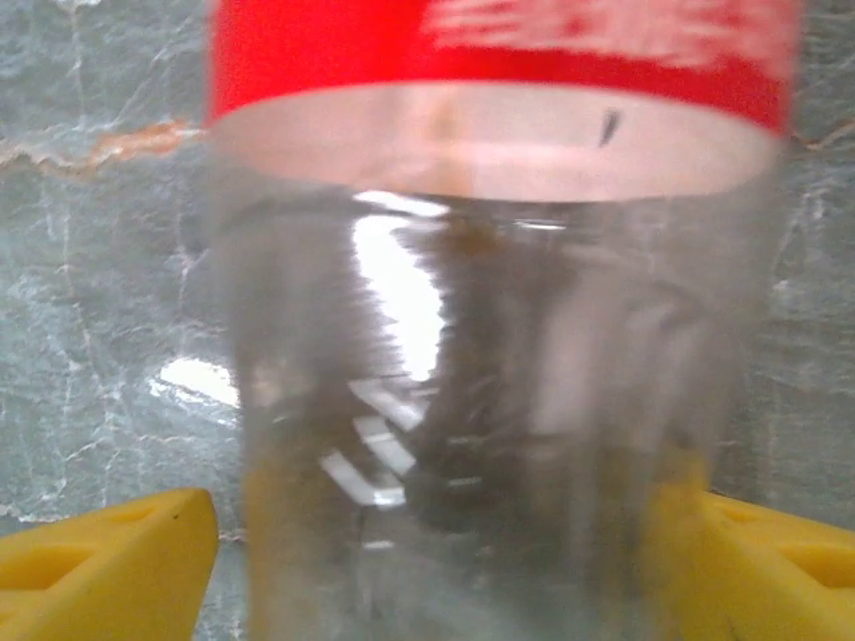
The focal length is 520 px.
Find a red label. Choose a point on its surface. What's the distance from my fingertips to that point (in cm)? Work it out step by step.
Where the fingertips would meet: pixel (434, 512), depth ≈ 9.3 cm
Red label: pixel (719, 54), depth ≈ 8.0 cm
Ahead = object depth - fingertip depth = 8.0 - 9.3 = -1.3 cm
Right of the fingertips ≈ 4.4 cm
Down from the fingertips ≈ -7.6 cm
Straight-line distance = sqrt(ahead^2 + right^2 + down^2) = sqrt((-1.3)^2 + 4.4^2 + (-7.6)^2) = 8.9 cm
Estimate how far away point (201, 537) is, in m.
0.088
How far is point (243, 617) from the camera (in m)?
0.109
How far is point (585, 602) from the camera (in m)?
0.084
